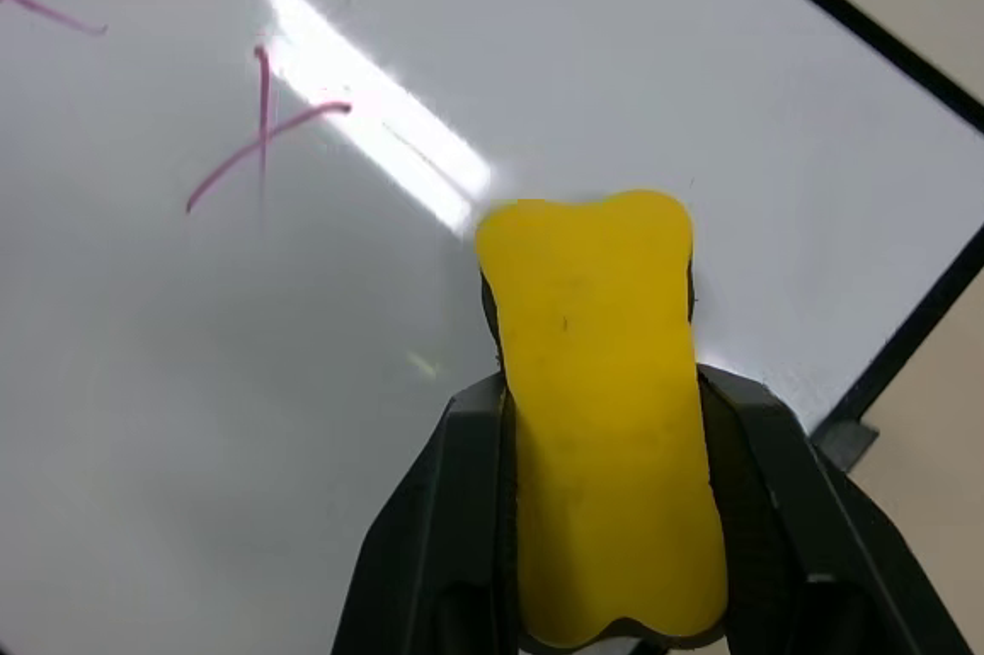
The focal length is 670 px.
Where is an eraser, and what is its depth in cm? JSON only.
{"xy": [600, 472], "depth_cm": 8.4}
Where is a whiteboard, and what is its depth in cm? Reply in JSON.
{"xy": [206, 439], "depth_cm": 12.4}
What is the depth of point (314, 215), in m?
0.131
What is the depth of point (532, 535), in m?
0.082
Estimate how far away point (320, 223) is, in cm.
13.1
